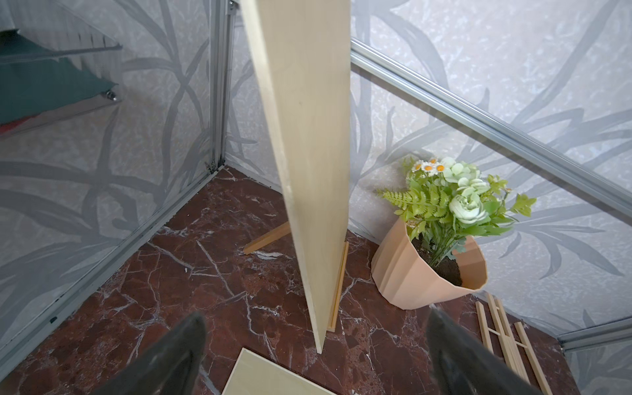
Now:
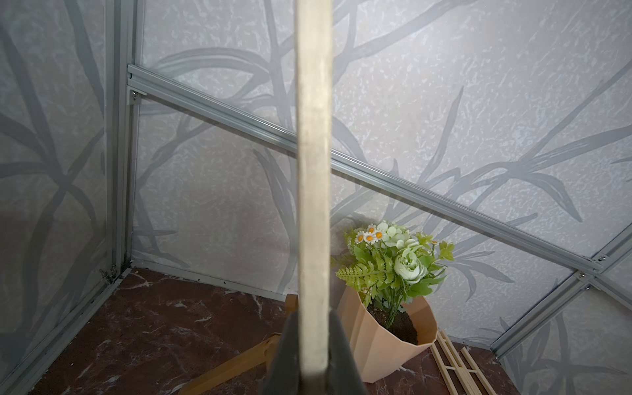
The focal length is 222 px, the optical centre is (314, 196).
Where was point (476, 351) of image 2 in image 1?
[537, 333]
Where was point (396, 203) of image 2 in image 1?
[476, 146]
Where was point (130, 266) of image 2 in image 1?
[224, 164]
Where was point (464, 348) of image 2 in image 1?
[520, 323]
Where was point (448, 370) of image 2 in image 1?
[491, 333]
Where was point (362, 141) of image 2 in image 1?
[448, 63]
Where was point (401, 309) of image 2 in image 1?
[450, 256]
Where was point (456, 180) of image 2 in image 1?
[572, 126]
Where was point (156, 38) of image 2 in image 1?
out of view
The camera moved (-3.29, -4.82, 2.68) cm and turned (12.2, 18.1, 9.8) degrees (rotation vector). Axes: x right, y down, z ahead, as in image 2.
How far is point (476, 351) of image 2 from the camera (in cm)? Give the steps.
In image 1: (537, 333)
Lens distortion: small, but non-square pixels can throw off triangulation
Estimated depth ~ 72.8 cm
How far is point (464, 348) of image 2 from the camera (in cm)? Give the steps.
In image 1: (520, 323)
Lens distortion: small, but non-square pixels can throw off triangulation
Estimated depth ~ 69.7 cm
